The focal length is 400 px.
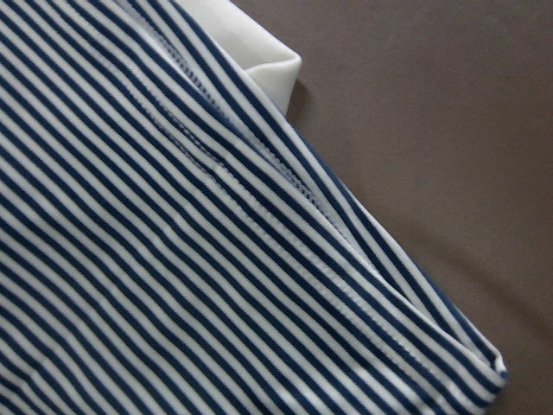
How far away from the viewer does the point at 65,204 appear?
15.1 cm

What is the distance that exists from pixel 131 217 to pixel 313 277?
0.237ft

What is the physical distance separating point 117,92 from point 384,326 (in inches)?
5.29

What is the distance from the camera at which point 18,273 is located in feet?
0.49

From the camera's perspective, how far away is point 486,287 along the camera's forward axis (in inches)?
5.83

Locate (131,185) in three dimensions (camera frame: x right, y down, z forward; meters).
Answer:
(-0.056, -0.008, 0.152)

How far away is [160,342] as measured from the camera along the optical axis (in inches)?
5.80

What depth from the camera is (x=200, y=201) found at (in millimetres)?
151

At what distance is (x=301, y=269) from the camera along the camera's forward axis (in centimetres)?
14.7

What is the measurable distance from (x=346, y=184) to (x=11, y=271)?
5.18 inches

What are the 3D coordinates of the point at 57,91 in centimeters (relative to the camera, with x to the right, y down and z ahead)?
(-8.7, -4.5, 15.8)

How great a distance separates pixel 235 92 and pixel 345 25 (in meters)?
0.05

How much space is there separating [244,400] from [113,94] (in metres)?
0.13

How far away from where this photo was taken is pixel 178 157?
0.15 m

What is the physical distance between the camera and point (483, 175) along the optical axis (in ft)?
0.50

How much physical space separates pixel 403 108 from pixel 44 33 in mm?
146

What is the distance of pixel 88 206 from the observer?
15.1 cm

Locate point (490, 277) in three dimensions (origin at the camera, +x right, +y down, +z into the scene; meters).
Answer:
(0.079, 0.027, 0.148)
